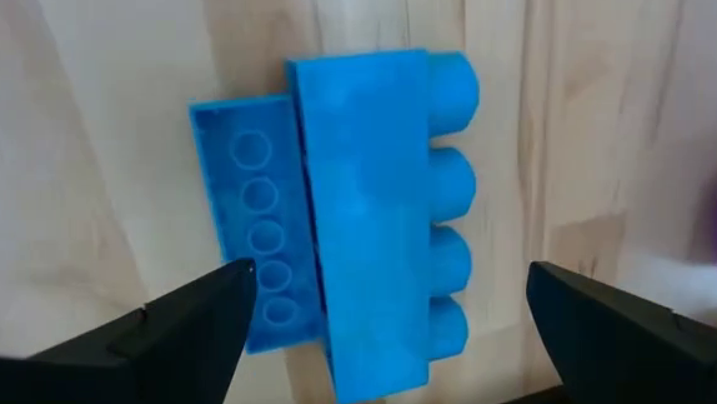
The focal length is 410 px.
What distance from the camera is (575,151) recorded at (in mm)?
179

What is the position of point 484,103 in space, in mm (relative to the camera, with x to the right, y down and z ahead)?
(49, -38, 159)

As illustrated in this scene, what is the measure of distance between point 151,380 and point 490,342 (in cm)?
18.4

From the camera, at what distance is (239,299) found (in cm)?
9.4

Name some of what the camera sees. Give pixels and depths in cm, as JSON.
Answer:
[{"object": "blue brick", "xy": [375, 218], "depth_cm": 12.9}]

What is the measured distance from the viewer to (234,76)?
0.133 m

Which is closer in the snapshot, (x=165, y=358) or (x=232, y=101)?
(x=165, y=358)

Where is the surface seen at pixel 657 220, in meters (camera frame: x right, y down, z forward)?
(0.155, 0.010, 0.209)

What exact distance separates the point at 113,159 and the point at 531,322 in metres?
0.204

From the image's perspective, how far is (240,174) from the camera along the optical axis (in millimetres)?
133

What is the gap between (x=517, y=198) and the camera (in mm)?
180

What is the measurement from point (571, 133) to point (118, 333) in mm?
178

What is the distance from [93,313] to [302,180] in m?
0.095

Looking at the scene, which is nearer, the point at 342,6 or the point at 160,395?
the point at 160,395

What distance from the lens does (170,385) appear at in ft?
0.220

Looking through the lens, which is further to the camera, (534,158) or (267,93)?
(534,158)

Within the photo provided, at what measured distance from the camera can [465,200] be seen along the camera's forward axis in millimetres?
142

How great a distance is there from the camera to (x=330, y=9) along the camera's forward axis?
0.133 m
